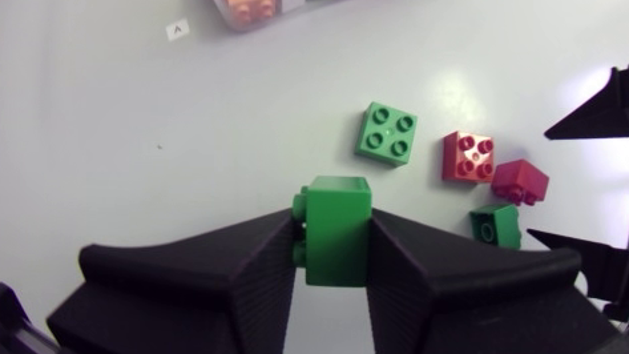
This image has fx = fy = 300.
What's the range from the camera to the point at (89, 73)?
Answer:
The camera is 7.4 in from the point at (89, 73).
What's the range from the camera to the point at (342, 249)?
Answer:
The camera is 3.8 in from the point at (342, 249).
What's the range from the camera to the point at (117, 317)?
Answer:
The camera is 1.5 in from the point at (117, 317).
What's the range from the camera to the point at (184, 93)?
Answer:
The camera is 7.5 in from the point at (184, 93).
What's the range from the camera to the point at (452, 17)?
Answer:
The camera is 8.3 in from the point at (452, 17).
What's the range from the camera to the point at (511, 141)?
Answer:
The camera is 8.0 in from the point at (511, 141).
